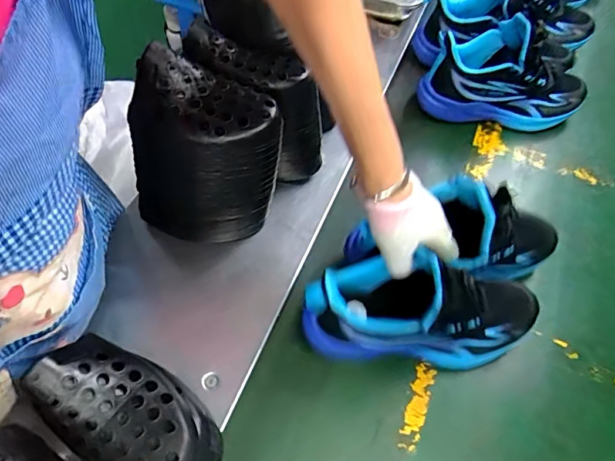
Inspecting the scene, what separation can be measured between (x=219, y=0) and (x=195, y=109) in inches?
6.79

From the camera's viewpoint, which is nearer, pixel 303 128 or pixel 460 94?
pixel 303 128

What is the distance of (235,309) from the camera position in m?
0.546

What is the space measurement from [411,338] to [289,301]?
165 millimetres

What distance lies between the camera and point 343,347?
479mm

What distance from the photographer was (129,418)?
14.20 inches

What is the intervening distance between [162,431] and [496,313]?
364 millimetres

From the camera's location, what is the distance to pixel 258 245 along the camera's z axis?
0.584m

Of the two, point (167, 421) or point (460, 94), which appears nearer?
point (167, 421)

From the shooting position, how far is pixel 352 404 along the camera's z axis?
497mm

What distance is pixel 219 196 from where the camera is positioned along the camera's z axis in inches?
19.84

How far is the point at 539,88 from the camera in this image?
0.681 meters

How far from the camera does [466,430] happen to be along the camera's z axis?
0.504m

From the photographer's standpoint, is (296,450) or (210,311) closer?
(296,450)

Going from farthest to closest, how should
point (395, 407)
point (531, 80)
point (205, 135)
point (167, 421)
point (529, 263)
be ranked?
point (531, 80)
point (529, 263)
point (395, 407)
point (205, 135)
point (167, 421)

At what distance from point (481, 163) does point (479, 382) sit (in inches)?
12.83

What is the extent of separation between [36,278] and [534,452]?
49.7cm

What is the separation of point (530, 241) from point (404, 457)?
0.919 ft

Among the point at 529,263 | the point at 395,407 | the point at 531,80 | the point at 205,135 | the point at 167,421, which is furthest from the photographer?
the point at 531,80

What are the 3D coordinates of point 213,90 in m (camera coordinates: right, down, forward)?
(-0.092, -0.137, 0.456)

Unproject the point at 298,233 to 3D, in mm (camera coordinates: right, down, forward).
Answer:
(-11, 4, 585)

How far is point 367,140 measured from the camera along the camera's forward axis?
408 mm

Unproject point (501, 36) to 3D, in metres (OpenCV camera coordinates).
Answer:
(0.273, -0.274, 0.667)
